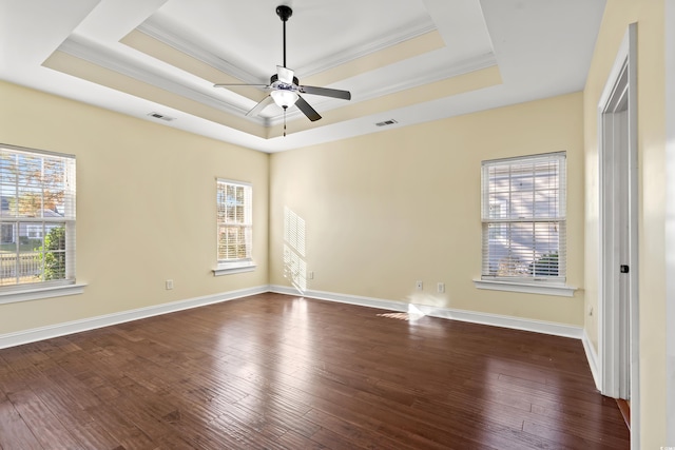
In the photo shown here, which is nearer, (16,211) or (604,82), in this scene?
(604,82)

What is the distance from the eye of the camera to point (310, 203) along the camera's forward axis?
580 centimetres

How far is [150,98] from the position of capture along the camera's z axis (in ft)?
12.7

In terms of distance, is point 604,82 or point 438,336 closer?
point 604,82

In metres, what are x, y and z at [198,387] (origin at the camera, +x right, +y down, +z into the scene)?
(-1.05, 1.23, 2.49)

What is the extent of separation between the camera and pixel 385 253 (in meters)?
4.98

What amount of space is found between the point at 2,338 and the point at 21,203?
1387mm

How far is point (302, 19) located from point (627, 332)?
3662 millimetres

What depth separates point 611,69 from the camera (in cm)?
207

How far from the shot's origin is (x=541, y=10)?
2311 mm

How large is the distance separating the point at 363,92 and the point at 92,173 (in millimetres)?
3498

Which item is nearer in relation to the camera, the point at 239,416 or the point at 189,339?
the point at 239,416

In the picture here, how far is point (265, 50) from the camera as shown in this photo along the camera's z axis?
3697 mm

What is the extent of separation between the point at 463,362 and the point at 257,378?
70.4 inches

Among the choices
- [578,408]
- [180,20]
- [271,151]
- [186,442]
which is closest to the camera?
[186,442]

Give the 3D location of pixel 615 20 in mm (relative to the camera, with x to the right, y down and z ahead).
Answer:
(1659, -1221, 1968)

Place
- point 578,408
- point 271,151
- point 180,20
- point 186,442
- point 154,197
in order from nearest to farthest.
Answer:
point 186,442 < point 578,408 < point 180,20 < point 154,197 < point 271,151

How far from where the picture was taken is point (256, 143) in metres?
5.68

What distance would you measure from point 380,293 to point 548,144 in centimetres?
292

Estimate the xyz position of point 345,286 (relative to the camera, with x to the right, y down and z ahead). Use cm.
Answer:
(13, 100, 539)

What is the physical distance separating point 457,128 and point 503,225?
1396 mm

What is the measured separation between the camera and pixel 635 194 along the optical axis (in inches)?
57.6

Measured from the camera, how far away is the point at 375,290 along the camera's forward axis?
200 inches
